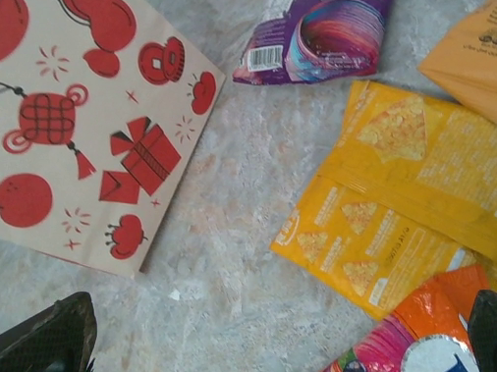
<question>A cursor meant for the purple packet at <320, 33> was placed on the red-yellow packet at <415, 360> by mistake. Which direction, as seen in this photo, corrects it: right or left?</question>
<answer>left</answer>
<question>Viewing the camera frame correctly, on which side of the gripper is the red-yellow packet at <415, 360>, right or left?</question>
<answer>right</answer>
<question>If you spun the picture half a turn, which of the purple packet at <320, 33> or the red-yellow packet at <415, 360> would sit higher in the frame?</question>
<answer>the red-yellow packet</answer>
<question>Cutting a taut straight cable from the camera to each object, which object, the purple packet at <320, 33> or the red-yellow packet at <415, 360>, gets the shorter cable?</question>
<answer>the red-yellow packet</answer>
